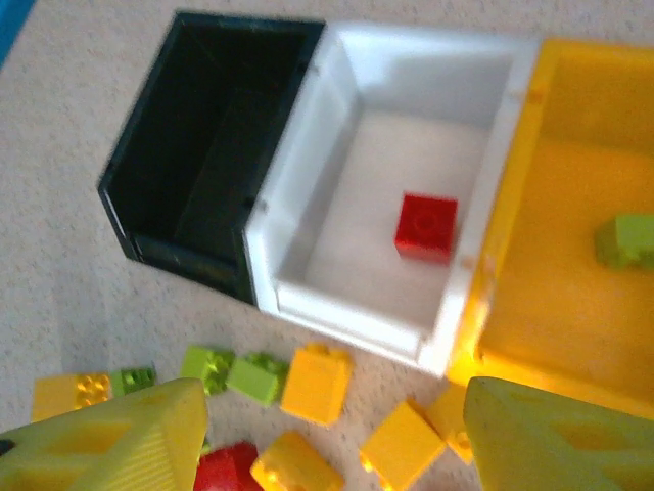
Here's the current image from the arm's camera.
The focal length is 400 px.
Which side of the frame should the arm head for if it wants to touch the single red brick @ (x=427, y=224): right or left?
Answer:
Right.
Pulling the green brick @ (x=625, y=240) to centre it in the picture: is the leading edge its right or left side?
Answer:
Left.
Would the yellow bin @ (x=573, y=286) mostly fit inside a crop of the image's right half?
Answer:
Yes.
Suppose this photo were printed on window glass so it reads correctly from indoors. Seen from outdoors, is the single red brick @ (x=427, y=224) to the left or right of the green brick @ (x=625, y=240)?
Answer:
Right.
